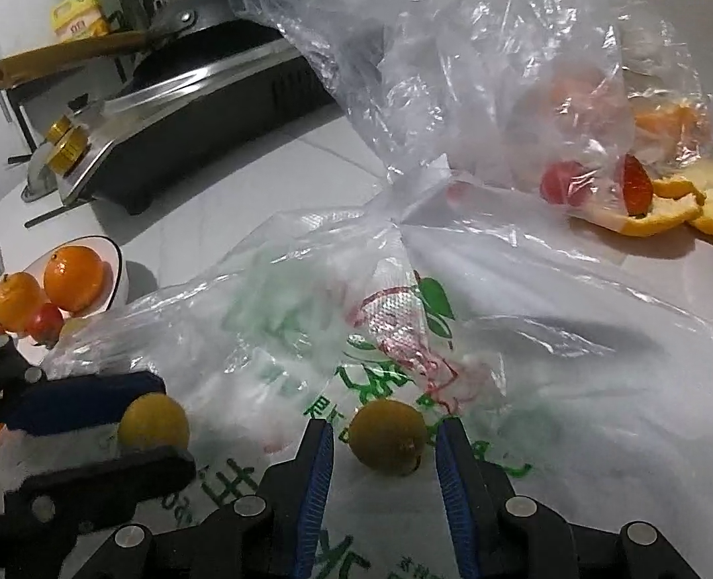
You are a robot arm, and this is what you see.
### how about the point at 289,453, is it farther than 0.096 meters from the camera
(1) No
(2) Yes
2

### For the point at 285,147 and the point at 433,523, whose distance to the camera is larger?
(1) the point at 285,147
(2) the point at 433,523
1

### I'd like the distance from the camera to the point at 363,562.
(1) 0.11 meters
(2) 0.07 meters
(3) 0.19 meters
1

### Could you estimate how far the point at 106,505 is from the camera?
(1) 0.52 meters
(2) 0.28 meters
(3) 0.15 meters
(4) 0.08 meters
4

